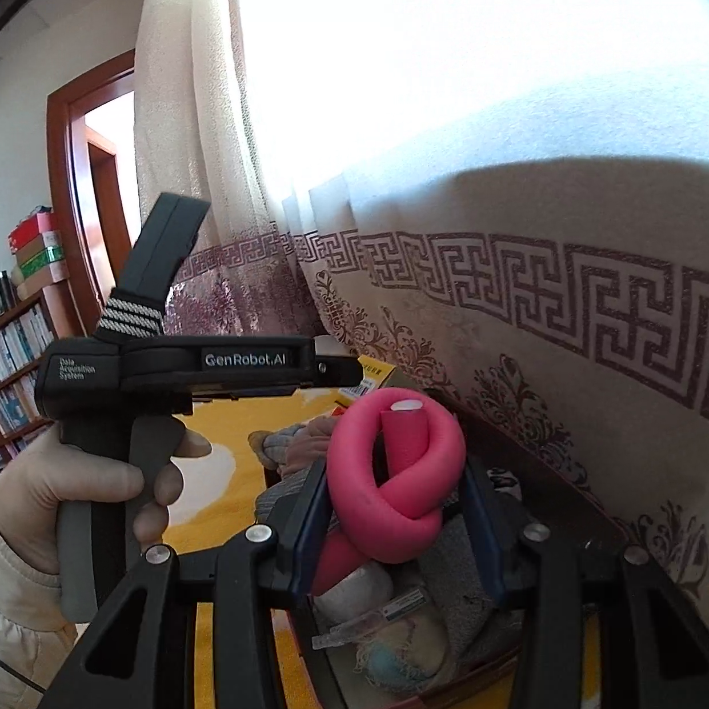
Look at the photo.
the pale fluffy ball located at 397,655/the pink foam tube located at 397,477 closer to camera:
the pink foam tube
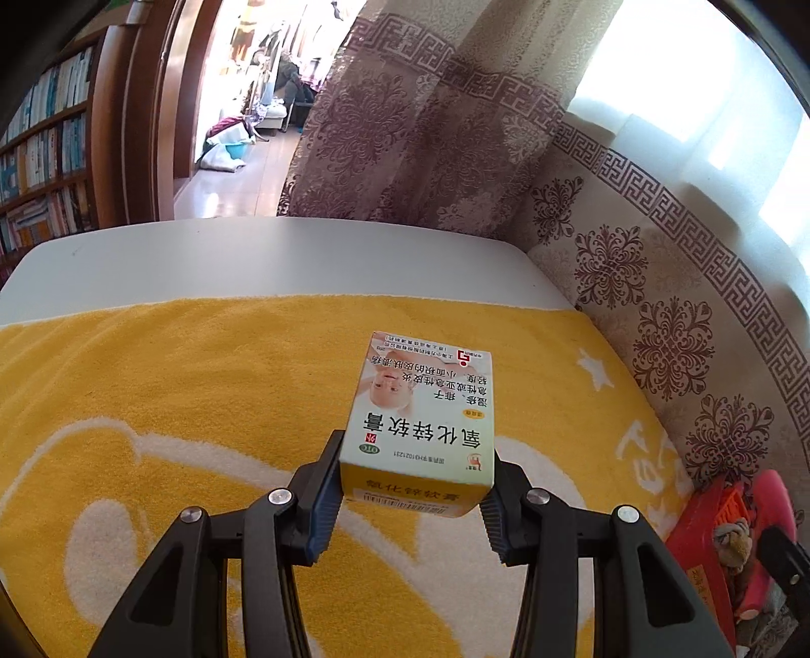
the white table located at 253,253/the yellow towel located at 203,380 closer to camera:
the yellow towel
